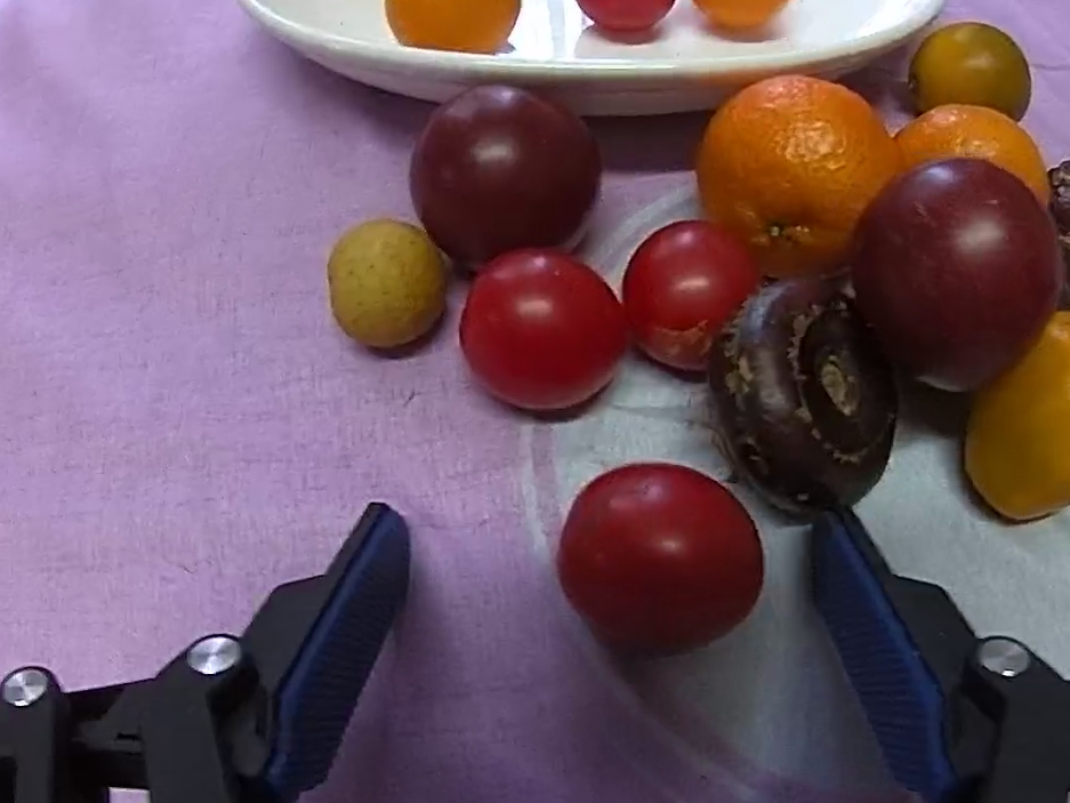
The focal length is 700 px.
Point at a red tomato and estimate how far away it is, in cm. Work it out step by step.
Pixel: (545, 337)
Endpoints: (467, 296), (616, 366)
Apparent size = √((616 − 467)² + (366 − 296)²) = 165 px
True size ≈ 2.9 cm
Depth = focal length × true size / apparent size = 700 × 2.9 / 165 = 12.3 cm
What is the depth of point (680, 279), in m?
0.128
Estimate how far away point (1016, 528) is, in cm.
12.4
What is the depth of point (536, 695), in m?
0.106
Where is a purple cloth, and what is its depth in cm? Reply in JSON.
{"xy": [37, 388], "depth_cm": 13.0}
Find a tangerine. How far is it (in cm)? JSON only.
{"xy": [791, 157], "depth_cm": 13.2}
